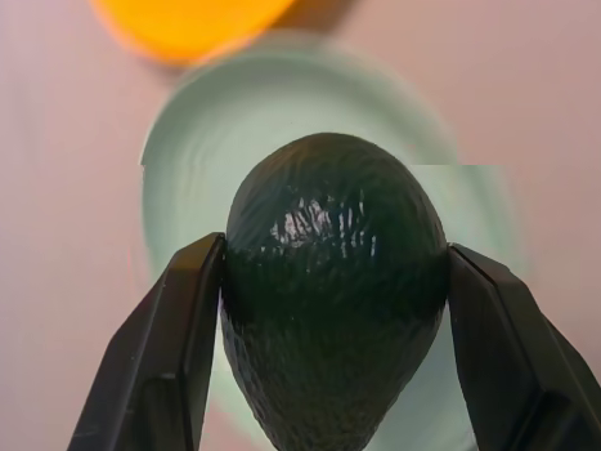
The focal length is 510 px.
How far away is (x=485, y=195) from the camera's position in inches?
7.08

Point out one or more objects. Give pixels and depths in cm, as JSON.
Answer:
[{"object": "avocado", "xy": [333, 312], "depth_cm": 10.7}]

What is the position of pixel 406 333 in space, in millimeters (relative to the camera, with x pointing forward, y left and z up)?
(112, -23, -24)

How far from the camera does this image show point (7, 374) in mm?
449

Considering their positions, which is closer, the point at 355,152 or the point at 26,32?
the point at 355,152

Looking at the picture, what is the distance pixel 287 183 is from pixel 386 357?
0.044 meters

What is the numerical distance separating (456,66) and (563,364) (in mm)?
120

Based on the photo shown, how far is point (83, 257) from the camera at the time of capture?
0.332 meters

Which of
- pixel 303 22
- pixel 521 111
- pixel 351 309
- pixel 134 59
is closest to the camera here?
pixel 351 309

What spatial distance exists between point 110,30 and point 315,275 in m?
0.223

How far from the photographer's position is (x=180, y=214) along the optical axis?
251 mm

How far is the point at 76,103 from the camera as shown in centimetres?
30.2

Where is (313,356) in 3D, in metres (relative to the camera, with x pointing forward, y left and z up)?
(0.108, -0.003, -0.028)

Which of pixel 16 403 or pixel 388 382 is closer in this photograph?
pixel 388 382

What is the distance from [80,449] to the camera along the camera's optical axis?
0.073 meters

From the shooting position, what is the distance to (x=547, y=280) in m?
0.171

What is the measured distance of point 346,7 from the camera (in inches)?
7.69

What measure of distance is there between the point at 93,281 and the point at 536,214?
0.886 feet
